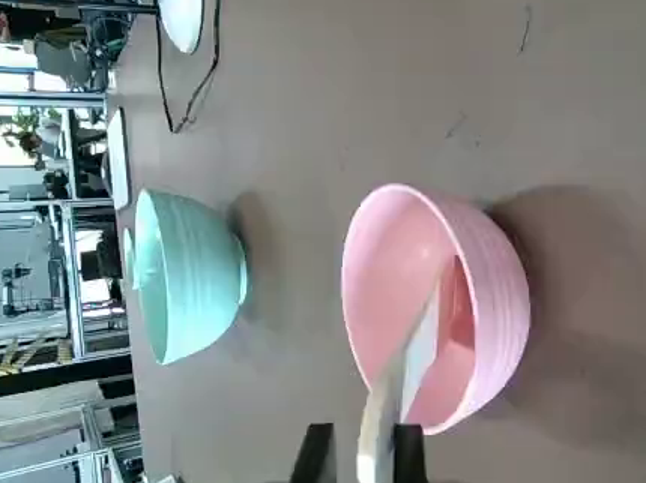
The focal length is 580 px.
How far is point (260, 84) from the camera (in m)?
0.578
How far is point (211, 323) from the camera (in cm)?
61.2
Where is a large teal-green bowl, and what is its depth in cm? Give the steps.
Position in the image: (191, 281)
Endpoints: (186, 198), (194, 352)
Apparent span = sqrt((194 - 186)^2 + (352 - 198)^2) = 154 px
True span: about 16.7 cm
Depth = focal length * true span / apparent span = 580 * 16.7 / 154 = 62.9 cm
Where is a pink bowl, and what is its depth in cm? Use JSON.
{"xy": [404, 234], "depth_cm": 31.8}
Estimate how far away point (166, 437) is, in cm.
127.0
